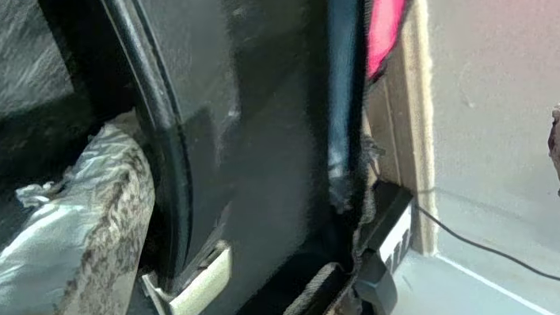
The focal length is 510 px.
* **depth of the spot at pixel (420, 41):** 47.4cm
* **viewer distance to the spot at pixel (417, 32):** 46.7cm
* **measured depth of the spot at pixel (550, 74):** 40.1cm
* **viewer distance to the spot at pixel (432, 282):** 81.8cm
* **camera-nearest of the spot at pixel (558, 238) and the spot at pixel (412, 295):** The spot at pixel (558, 238)
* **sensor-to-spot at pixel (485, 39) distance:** 41.9cm
